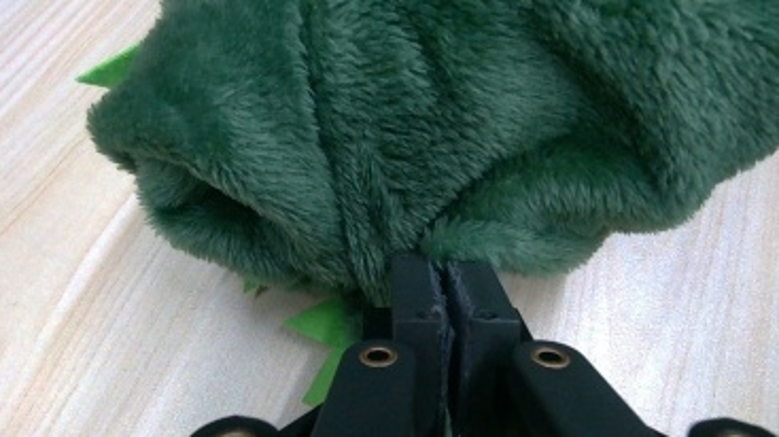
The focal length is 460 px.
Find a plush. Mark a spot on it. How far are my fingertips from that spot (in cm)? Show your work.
Where the fingertips would meet: pixel (434, 285), depth ≈ 11.4 cm
Plush: pixel (476, 128), depth ≈ 7.5 cm
Ahead = object depth − fingertip depth = 7.5 − 11.4 = -3.9 cm
Right of the fingertips ≈ 0.4 cm
Down from the fingertips ≈ -2.8 cm
Total distance = √(ahead² + right² + down²) = √((-3.9)² + 0.4² + (-2.8)²) = 4.8 cm
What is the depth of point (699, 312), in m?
0.134
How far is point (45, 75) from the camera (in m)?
0.170
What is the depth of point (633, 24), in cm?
6.4
